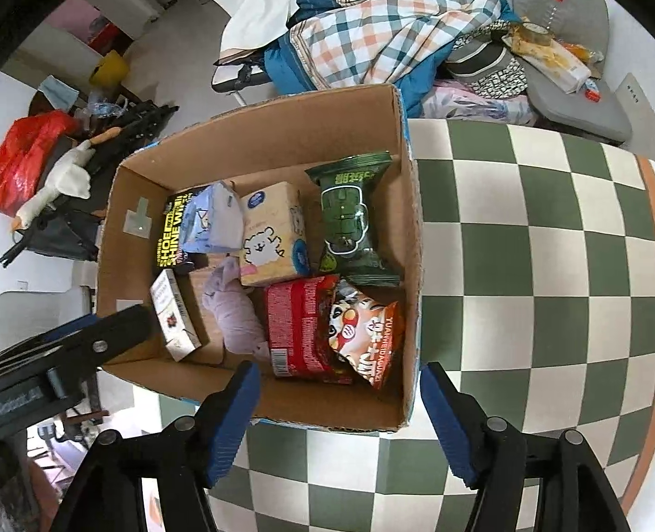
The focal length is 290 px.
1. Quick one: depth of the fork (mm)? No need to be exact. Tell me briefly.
I don't see a fork.
2. Does the photo show a black-and-yellow packet? True or false?
True.
3. Give a pixel on a green-and-white checkered table, and its distance along the optical axis in mm.
(551,273), 229 mm
